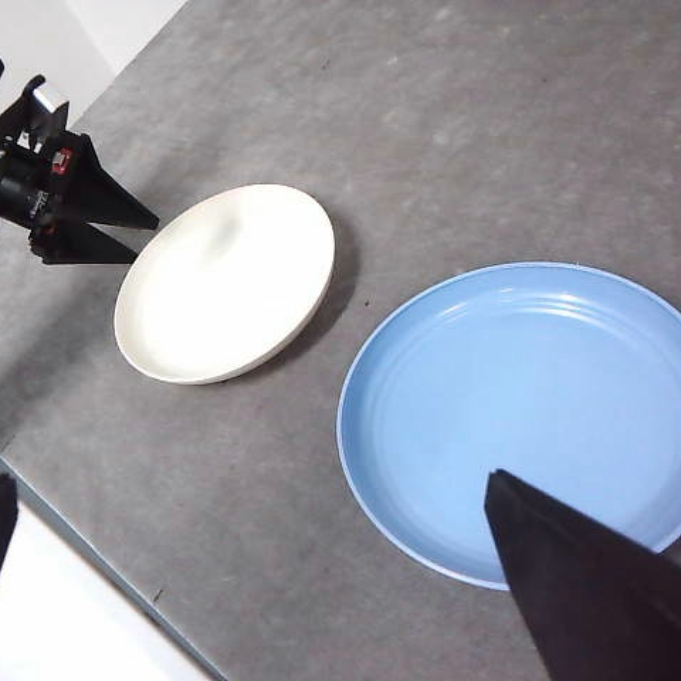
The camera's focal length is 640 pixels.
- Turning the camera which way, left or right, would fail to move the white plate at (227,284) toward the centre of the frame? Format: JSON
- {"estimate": "right"}
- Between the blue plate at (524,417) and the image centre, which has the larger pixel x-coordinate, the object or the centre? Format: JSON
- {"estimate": "the object"}
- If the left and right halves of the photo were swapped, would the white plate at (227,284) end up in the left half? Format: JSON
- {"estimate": "no"}
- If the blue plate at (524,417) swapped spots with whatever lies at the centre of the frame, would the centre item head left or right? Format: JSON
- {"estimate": "right"}
